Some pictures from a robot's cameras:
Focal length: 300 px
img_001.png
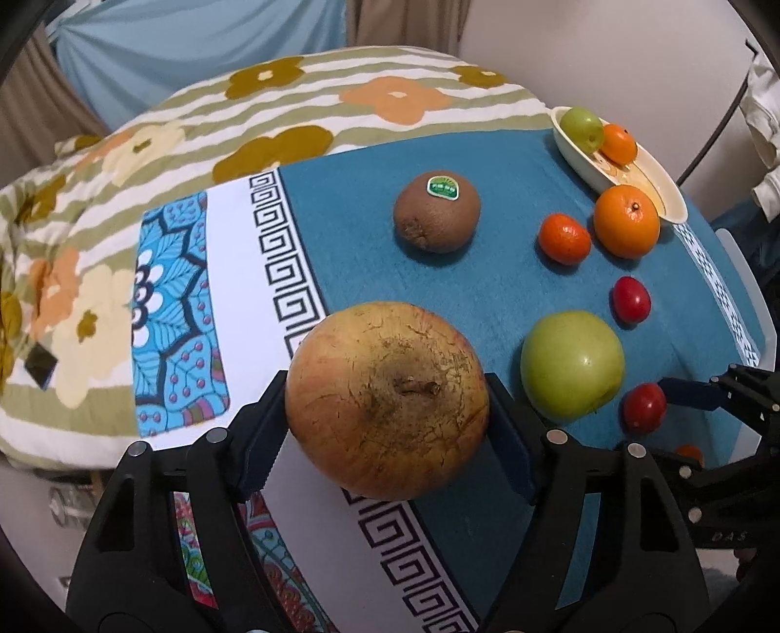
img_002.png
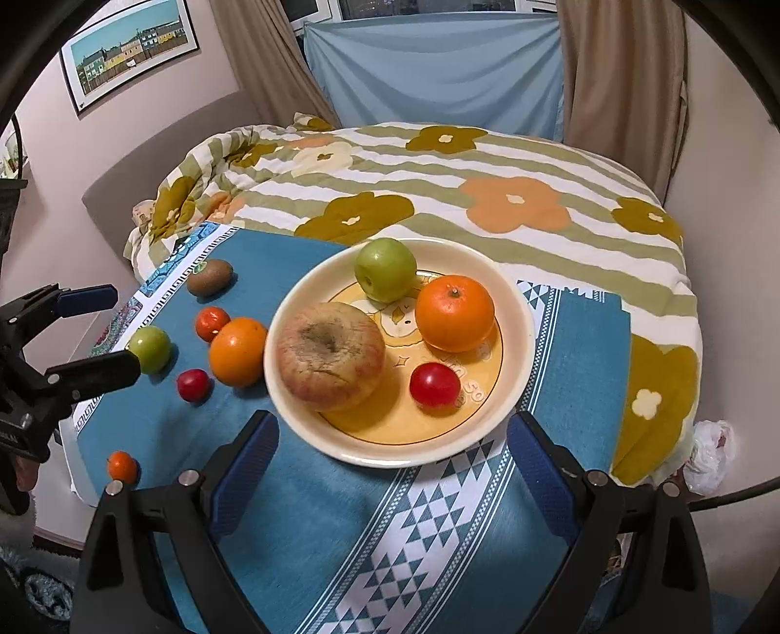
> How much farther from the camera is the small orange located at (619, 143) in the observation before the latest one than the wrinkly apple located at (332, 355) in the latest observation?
0.071 m.
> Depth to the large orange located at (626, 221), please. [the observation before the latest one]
About 0.163 m.
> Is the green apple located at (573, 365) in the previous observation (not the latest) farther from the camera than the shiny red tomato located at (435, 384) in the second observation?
No.
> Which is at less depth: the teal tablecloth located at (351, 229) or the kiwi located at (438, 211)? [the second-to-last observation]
The kiwi.
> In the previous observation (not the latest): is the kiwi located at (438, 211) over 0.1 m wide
No.
